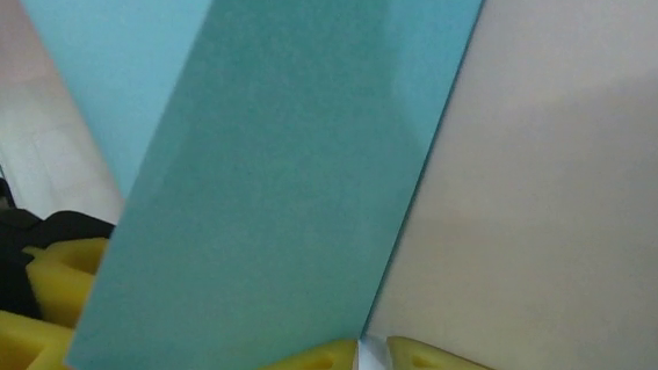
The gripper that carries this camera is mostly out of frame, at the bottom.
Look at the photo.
[INFO] range to the paper located at (289, 152) from gripper tips: 2.1 in.
